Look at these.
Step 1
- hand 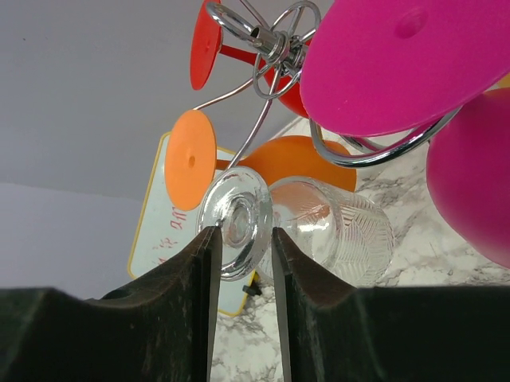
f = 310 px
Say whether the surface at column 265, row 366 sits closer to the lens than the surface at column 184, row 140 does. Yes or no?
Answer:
no
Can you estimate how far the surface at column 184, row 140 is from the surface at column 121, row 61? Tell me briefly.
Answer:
Estimated: 364 mm.
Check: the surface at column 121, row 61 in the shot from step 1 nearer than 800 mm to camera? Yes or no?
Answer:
yes
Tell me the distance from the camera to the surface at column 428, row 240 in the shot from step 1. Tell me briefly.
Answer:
About 406 mm.
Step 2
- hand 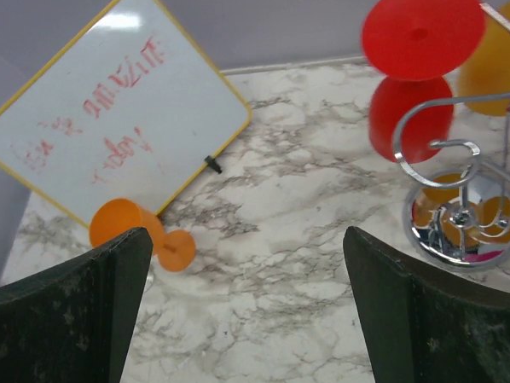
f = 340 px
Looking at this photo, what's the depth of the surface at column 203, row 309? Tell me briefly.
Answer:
Approximately 543 mm.
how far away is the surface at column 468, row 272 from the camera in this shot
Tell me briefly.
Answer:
448 mm.
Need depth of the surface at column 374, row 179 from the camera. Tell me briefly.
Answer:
About 534 mm.
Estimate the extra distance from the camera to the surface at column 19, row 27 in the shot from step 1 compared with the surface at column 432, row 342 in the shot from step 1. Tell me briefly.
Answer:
About 399 mm further away.
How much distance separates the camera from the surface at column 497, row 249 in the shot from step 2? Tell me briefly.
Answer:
439 mm or so.
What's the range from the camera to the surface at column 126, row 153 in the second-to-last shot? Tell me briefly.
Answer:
Approximately 768 mm.
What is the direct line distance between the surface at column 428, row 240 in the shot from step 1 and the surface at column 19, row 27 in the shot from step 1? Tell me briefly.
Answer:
~628 mm
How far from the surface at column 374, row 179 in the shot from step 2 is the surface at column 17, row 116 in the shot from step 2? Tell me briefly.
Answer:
Somewhere around 554 mm.
